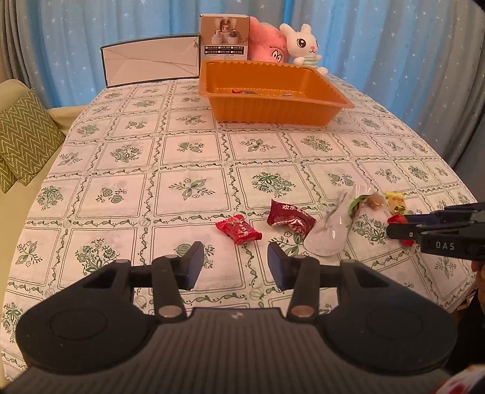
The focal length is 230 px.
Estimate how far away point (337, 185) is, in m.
0.289
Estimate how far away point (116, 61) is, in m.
0.479
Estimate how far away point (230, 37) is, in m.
0.521
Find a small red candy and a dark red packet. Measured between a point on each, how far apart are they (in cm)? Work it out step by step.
Small red candy: at (239, 230), depth ≈ 21.0 cm
Dark red packet: at (289, 218), depth ≈ 22.4 cm
Difference in the image plane ≈ 5.2 cm
Depth difference = 22.4 - 21.0 = 1.4 cm
Total distance = √(difference in the image plane² + depth difference²) = √(5.2² + 1.4²) = 5.4 cm
